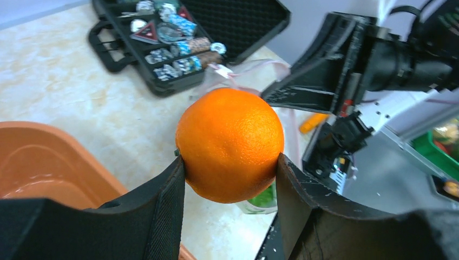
Is the dimpled orange fruit at (230, 132) more than 3 centimetres in width? Return a boolean.
true
